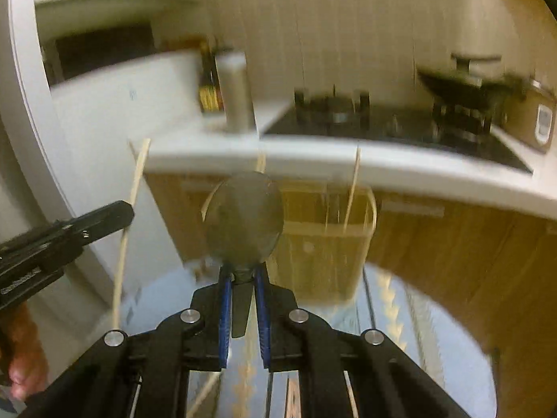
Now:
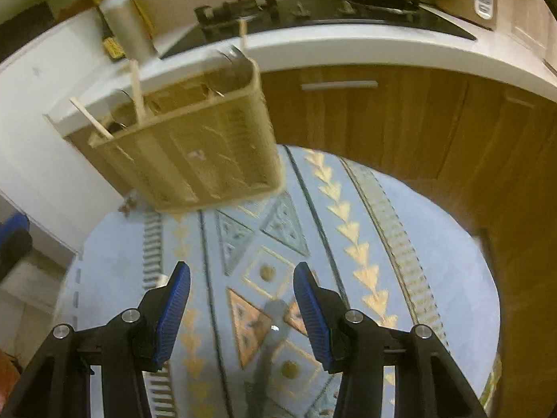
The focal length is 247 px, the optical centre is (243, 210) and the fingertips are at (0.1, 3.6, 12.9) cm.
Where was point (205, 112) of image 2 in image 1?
[331, 238]
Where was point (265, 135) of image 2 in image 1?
[362, 262]
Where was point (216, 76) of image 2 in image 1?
[333, 196]
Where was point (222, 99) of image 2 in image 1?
[348, 232]
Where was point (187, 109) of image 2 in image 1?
[315, 227]
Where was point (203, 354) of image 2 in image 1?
out of view
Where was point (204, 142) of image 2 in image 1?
[313, 255]
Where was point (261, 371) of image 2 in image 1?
out of view
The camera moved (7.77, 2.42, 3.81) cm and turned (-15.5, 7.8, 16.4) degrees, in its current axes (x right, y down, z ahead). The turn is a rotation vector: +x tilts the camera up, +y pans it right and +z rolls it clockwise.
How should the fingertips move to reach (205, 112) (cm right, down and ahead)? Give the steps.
In image 1: (331, 238)
Lens distortion: too large to triangulate
Depth ~ 19.5 cm
Right of the camera ~ -3.1 cm
Down from the camera ~ -8.3 cm
From the fingertips = (right, down, depth) - fingertips = (-3.1, -8.3, 19.5) - (0.1, 3.6, 12.9) = (-3.2, -11.9, 6.6) cm
Between the fingers? no
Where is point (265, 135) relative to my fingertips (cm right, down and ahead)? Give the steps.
In image 1: (362, 262)
Lens distortion: too large to triangulate
Depth ~ 22.6 cm
Right of the camera ~ 2.1 cm
Down from the camera ~ -7.2 cm
From the fingertips = (right, down, depth) - fingertips = (2.1, -7.2, 22.6) - (0.1, 3.6, 12.9) = (2.0, -10.8, 9.7) cm
Between the fingers? no
